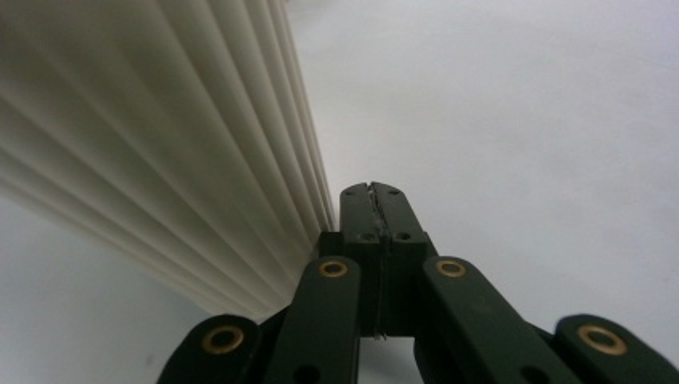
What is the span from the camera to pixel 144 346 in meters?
0.106

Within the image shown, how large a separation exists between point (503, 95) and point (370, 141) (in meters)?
0.059

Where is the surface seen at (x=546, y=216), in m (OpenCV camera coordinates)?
(0.069, 0.008, 0.114)

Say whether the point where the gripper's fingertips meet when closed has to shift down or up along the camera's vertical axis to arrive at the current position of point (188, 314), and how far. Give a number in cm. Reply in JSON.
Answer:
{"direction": "down", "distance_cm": 3.2}

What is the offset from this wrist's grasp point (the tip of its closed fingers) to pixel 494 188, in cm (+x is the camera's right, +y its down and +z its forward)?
(4.5, -0.8, 0.9)

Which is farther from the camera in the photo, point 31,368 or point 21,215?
point 21,215

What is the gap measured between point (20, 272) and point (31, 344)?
0.094ft

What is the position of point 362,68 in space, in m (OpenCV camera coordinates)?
(0.011, -0.056, 0.158)

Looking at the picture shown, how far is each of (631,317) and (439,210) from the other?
0.197ft

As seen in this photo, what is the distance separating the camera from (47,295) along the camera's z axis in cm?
11.8

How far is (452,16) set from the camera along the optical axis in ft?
0.557

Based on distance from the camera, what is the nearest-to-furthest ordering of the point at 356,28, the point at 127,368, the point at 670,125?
the point at 127,368
the point at 670,125
the point at 356,28

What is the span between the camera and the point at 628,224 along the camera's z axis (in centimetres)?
11.0

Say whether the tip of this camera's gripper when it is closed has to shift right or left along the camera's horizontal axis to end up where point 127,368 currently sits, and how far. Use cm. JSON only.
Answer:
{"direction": "left", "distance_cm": 7.2}

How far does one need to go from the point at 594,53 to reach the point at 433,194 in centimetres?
10.1

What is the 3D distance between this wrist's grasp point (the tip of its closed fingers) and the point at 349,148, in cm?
3.4

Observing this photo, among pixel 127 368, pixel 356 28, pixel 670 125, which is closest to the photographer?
pixel 127 368

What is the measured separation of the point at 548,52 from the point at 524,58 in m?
0.011

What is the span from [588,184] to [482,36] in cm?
8.4

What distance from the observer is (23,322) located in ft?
0.374

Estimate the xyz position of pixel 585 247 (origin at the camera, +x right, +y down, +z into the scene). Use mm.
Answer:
(77, 17, 108)

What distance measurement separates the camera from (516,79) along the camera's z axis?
14.5 cm

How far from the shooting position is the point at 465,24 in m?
0.166

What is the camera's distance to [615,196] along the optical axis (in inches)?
4.54

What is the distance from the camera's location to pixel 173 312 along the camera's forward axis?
0.111 m

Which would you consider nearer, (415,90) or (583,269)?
(583,269)
